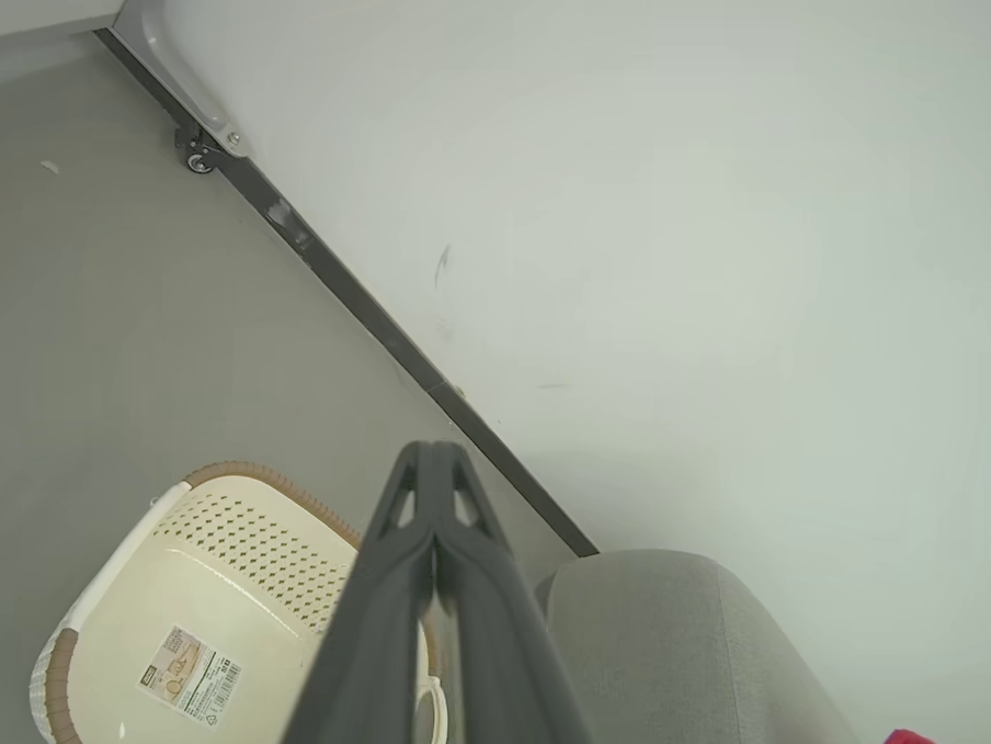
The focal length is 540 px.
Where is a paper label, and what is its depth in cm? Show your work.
Position in the image: (192, 673)
Opposite edges: (155, 655), (231, 699)
Size in pixels = sqrt((231 - 155)**2 + (699 - 655)**2) = 88 px
Physical size ~ 8.3 cm
Depth = focal length * physical size / size in pixels = 540 * 8.3 / 88 = 50.9 cm
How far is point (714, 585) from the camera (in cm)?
66.4
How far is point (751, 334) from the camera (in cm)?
74.3
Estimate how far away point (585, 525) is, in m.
1.072
